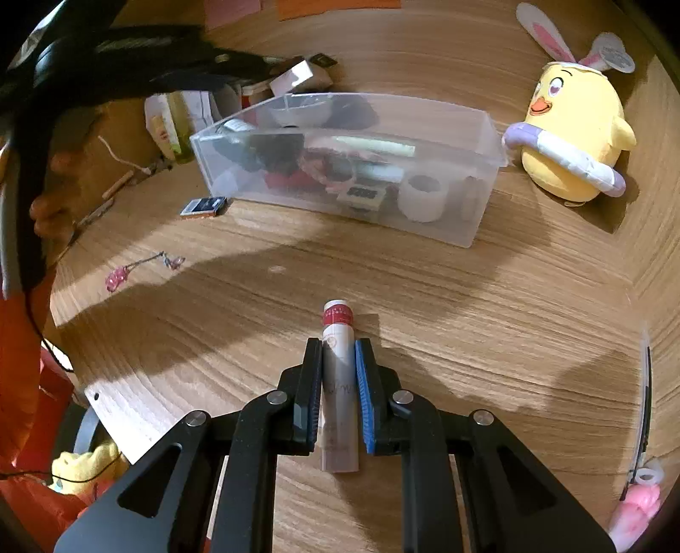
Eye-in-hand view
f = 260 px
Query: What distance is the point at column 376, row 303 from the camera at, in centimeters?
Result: roughly 15.3 centimeters
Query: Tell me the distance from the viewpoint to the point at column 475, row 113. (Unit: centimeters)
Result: roughly 20.9 centimeters
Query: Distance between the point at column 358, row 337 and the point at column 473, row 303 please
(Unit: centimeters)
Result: roughly 7.5 centimeters
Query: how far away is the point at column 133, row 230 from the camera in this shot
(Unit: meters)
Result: roughly 0.246 meters
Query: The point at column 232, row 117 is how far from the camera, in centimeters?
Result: roughly 22.3 centimeters
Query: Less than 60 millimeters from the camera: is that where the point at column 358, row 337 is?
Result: no
